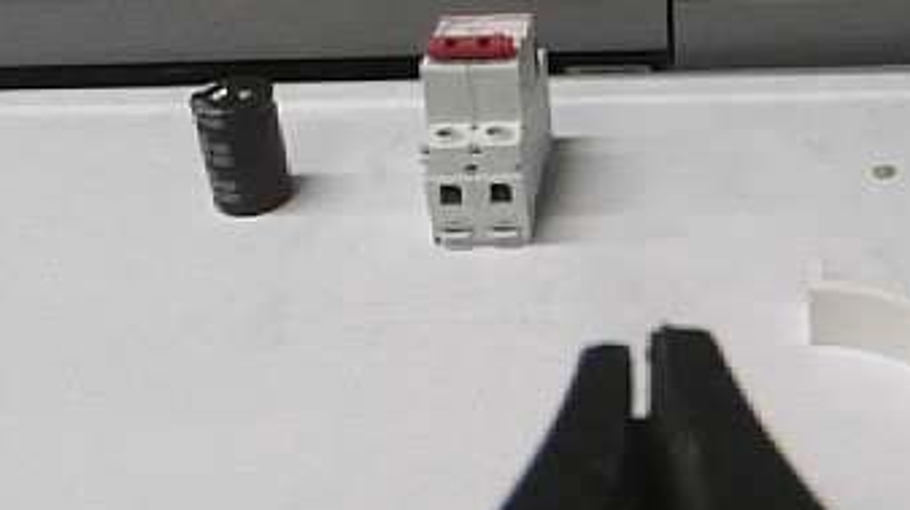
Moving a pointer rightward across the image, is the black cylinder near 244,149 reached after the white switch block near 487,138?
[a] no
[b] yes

a

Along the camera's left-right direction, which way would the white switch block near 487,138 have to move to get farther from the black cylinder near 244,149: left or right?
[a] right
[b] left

a

